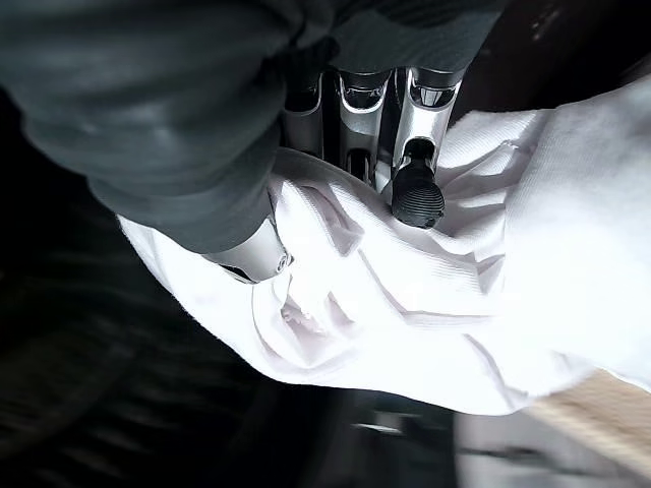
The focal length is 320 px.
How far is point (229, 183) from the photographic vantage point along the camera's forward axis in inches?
2.69

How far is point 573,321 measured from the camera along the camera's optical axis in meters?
0.116

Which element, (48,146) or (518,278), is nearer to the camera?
(48,146)

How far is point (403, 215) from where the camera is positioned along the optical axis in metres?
0.097

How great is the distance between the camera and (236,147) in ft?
0.198

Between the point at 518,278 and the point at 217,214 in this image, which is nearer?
the point at 217,214

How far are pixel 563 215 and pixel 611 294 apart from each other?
3.3 cm

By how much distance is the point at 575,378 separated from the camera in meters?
0.135

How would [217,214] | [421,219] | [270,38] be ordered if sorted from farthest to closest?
[421,219], [217,214], [270,38]

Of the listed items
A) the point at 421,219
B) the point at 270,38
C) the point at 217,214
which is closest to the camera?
the point at 270,38

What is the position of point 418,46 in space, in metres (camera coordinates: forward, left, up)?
(0.075, -0.025, 0.049)

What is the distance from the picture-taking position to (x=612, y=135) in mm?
107

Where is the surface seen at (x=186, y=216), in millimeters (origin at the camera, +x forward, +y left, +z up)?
(70, 27, 10)

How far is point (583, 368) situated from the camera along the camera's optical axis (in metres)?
0.132

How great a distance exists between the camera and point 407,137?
10.6cm

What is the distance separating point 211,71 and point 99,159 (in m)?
0.025

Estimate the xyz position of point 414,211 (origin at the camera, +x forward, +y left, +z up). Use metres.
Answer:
(0.096, -0.031, 0.014)

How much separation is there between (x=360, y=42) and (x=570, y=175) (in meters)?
0.086

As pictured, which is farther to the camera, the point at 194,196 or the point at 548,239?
the point at 548,239

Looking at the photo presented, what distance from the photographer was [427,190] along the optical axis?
9.8cm
